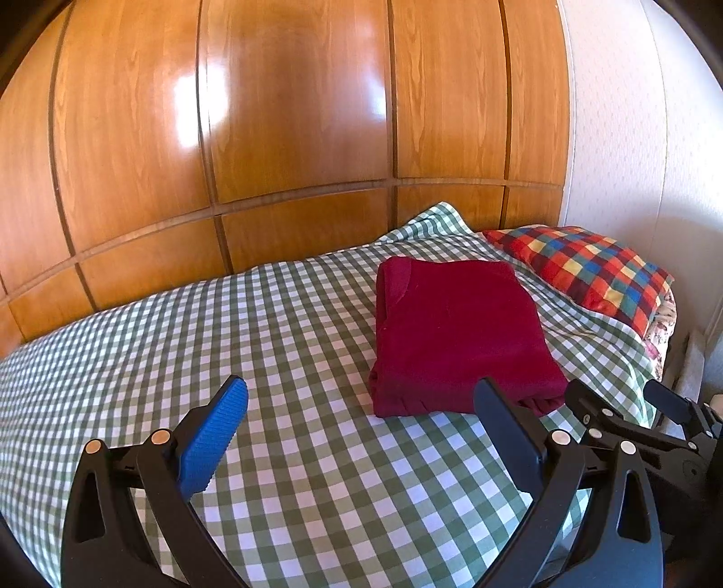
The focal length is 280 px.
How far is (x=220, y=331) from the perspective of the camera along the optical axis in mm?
371

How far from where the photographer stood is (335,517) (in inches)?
6.77

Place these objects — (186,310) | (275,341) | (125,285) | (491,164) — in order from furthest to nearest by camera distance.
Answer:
1. (491,164)
2. (125,285)
3. (186,310)
4. (275,341)

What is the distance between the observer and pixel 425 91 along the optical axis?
498 mm

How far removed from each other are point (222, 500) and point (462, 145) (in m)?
0.81

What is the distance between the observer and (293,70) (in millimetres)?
392

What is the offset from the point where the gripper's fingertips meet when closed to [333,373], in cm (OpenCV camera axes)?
(-3.1, 4.5, 17.5)

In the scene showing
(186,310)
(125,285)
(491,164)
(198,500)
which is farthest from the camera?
(491,164)

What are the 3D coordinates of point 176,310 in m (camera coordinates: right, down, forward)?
(-0.327, 0.014, 0.414)

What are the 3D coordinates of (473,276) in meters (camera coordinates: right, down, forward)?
(0.150, -0.036, 0.353)

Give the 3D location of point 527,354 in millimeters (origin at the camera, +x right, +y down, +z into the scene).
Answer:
(165, 51, 240)

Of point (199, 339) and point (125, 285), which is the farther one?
point (125, 285)

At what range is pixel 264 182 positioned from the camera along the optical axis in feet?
1.65

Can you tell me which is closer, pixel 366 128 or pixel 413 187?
pixel 366 128

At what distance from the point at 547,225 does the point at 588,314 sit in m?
0.71

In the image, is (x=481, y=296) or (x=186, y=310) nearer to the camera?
(x=481, y=296)

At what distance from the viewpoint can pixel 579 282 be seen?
380 mm

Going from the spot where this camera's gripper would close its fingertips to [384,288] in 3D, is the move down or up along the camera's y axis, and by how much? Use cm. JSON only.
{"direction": "up", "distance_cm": 5.2}

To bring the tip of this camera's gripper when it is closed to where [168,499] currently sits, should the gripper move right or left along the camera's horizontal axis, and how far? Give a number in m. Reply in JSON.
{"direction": "left", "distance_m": 0.045}

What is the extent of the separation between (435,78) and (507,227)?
0.52 meters

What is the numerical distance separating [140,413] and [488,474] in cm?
38.5

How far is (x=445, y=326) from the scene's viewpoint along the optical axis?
0.27 metres

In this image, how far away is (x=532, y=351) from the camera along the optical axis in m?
0.24

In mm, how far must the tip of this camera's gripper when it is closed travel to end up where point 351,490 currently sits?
135

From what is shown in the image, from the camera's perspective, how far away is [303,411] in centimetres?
26.4

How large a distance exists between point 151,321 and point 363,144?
21.49 inches

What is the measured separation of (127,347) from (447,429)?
0.48 metres
